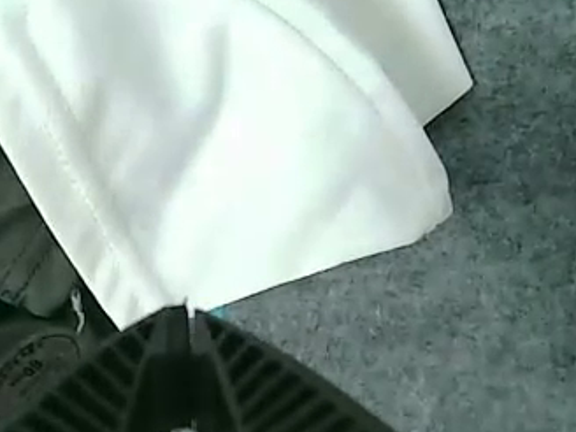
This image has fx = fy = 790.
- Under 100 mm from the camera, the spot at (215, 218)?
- No.
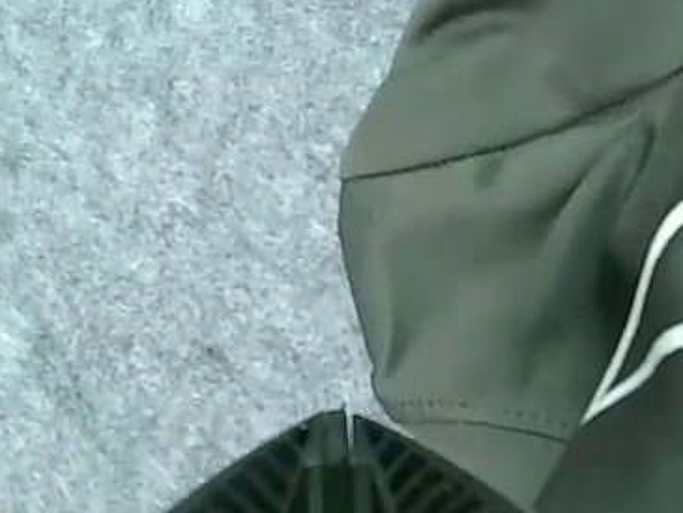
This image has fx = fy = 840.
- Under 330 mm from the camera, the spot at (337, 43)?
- Yes.
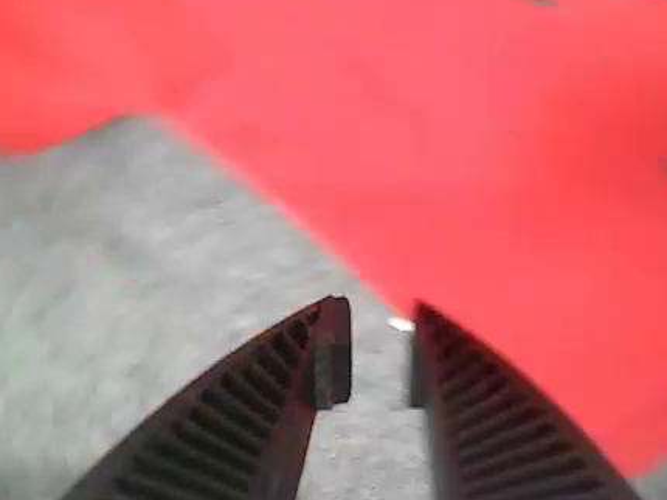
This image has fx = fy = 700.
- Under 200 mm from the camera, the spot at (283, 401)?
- Yes.
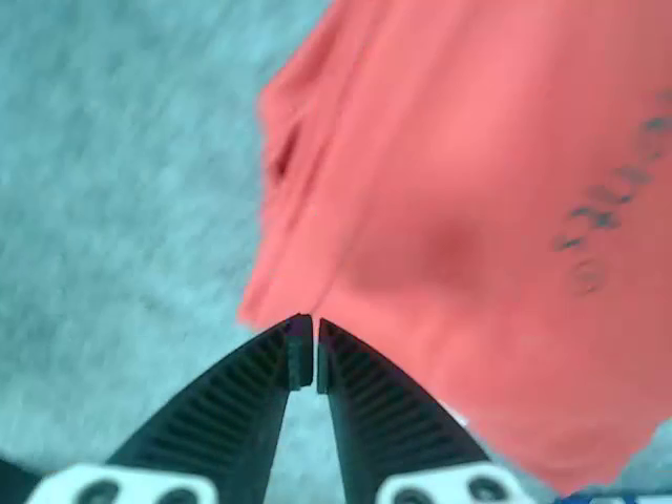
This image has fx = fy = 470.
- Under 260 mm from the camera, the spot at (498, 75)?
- Yes.
